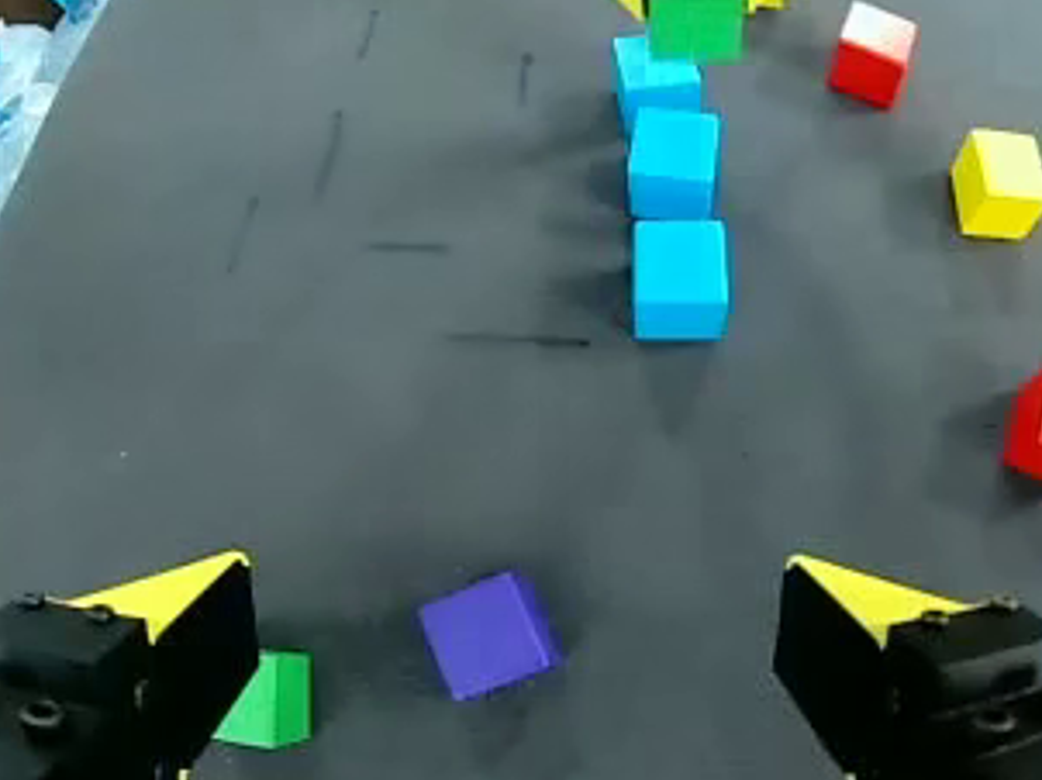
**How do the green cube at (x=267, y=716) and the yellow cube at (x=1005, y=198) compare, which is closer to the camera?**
Looks like the green cube.

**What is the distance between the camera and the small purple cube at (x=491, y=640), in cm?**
Looks like 18.8cm.

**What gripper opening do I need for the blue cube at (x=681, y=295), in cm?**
Best guess: 2.9cm.

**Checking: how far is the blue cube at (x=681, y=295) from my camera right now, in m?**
Somewhere near 0.223m.

